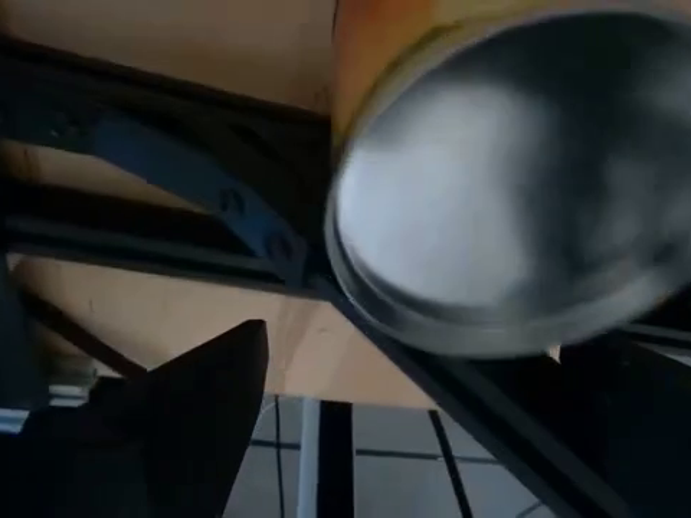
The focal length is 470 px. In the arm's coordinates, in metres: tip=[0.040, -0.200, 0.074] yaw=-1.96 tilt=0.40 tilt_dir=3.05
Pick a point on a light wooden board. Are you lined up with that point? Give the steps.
Light wooden board: at (241, 45)
Spot straight below the gripper: (418, 325)
Error right in the image ≈ -0.045 m
Error up in the image ≈ 0.037 m
Image right, in the arm's axes = (cos(yaw), sin(yaw)) = (cos(-1.96), sin(-1.96)) = (-0.379, -0.925)
Image up, in the arm's axes = (-sin(yaw), cos(yaw)) = (0.925, -0.379)
Move = error right × image right + error up × image up = -0.045 × (-0.379, -0.925) + 0.037 × (0.925, -0.379) = (0.051, 0.028) m
Target = tip + move = (0.040, -0.200) + (0.051, 0.028) = (0.091, -0.172) m
Length of the move = √(0.051² + 0.028²) = 0.058 m
Lined up (within 0.02 m)? 0.058 ≥ 0.02, so no
